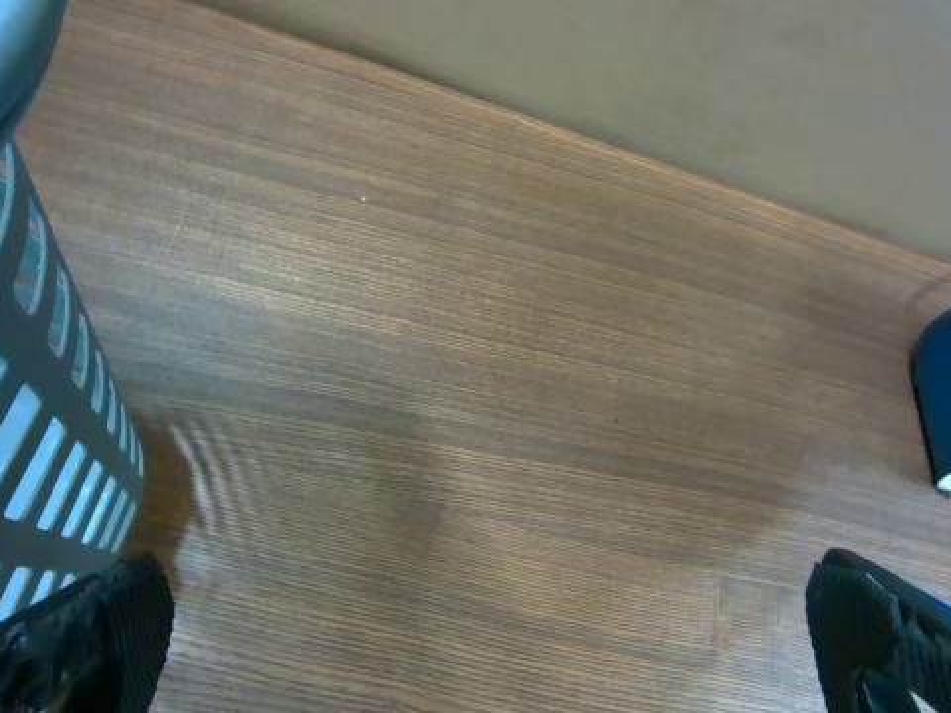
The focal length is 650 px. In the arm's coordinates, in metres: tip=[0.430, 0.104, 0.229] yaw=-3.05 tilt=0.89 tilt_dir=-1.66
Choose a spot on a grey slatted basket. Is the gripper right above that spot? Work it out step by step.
Grey slatted basket: pixel (0, 454)
Spot straight below the gripper: (380, 623)
Gap right in the image: about -0.099 m
Gap up in the image: about 0.028 m
Image right, in the arm's axes = (cos(yaw), sin(yaw)) = (cos(-3.05), sin(-3.05)) = (-0.996, -0.091)
Image up, in the arm's axes = (-sin(yaw), cos(yaw)) = (0.091, -0.996)
Move = gap right * image right + gap up * image up = -0.099 * (-0.996, -0.091) + 0.028 * (0.091, -0.996) = (0.101, -0.019) m
Target = tip + move = (0.430, 0.104) + (0.101, -0.019) = (0.531, 0.085) m
Distance to move = sqrt(0.101^2 + (-0.019)^2) = 0.103 m
Lined up (within 0.02 m)? 0.103 >= 0.02, so no
